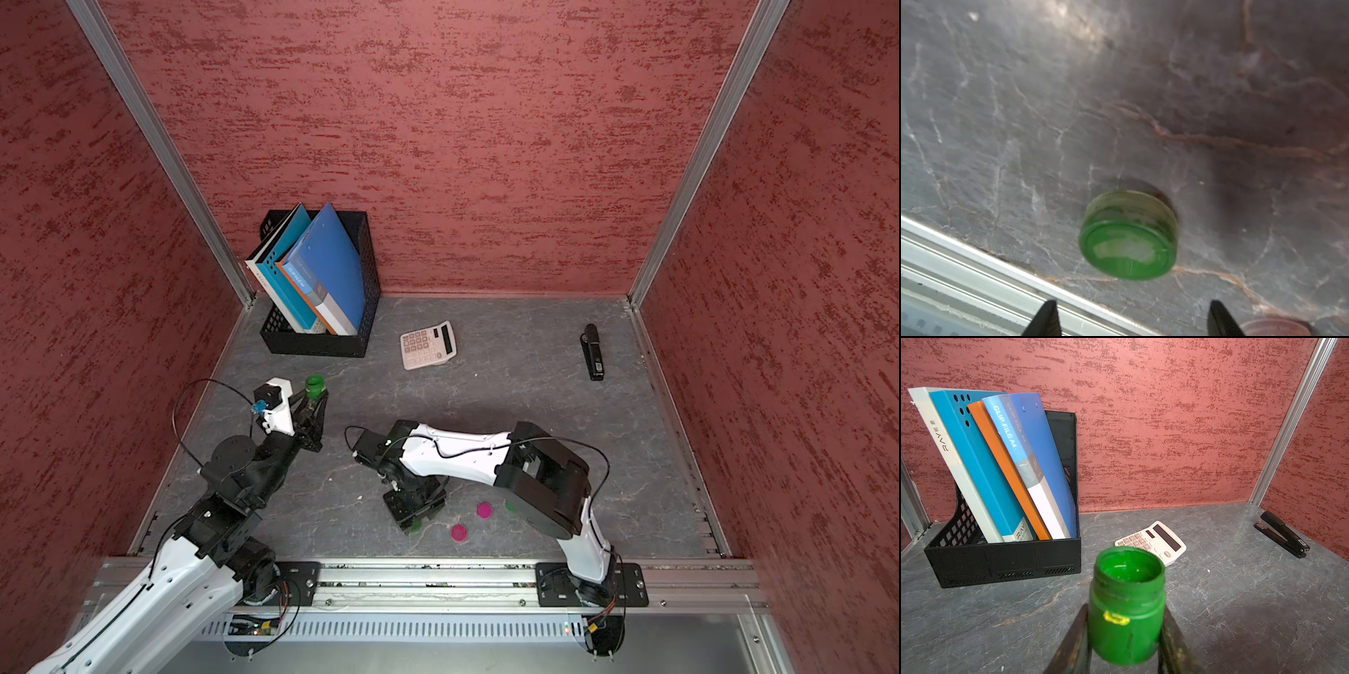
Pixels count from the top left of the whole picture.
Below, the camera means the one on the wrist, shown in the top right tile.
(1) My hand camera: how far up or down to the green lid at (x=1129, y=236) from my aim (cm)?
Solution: 2.6 up
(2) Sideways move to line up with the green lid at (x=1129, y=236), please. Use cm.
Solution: 0.3 to the left
